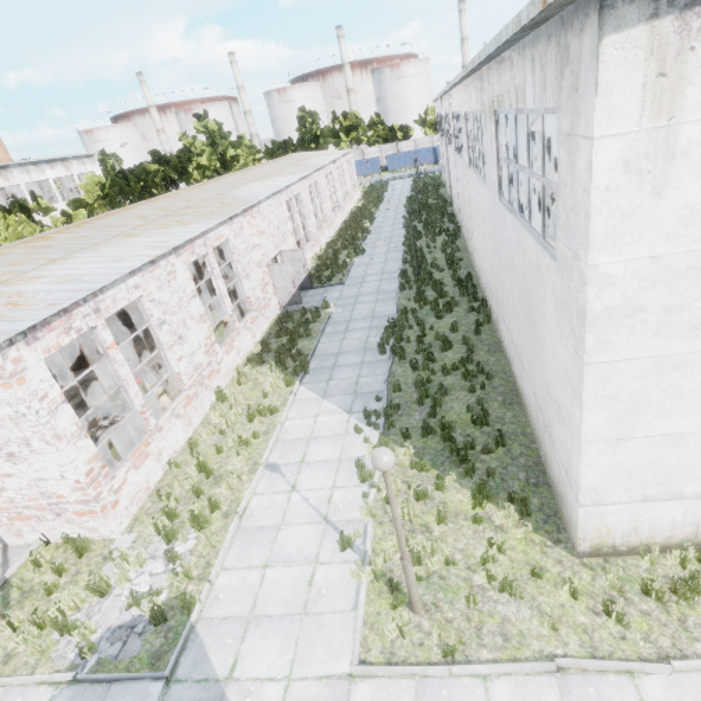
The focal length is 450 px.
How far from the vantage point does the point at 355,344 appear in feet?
56.0

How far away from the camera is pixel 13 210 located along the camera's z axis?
1151 inches

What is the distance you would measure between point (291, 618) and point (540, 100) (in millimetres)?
9260

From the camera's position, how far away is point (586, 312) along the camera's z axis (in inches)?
212

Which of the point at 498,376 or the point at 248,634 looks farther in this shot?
the point at 498,376

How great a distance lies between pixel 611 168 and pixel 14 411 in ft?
35.2

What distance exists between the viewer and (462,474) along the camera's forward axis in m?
9.63

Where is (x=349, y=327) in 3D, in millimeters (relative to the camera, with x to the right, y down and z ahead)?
(45, -949, 18600)

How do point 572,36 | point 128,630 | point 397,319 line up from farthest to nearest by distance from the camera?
1. point 397,319
2. point 128,630
3. point 572,36

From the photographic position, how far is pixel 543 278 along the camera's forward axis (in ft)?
24.6

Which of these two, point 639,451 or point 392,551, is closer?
point 639,451

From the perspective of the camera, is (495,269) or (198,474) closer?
(198,474)

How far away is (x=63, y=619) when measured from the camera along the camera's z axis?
862 centimetres

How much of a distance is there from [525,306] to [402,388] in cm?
508

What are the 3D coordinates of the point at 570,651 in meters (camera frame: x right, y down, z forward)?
(3.25, 4.42, 6.20)

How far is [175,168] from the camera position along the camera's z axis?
48536 millimetres

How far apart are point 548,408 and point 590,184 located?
4748 mm

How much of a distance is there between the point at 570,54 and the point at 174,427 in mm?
12411

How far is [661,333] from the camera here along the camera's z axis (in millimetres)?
5359

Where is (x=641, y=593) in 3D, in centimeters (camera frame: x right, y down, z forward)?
(465, 386, 665)

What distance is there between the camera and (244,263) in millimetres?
19072

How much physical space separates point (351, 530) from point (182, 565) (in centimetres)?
334

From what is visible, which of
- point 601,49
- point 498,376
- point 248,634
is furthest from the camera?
point 498,376
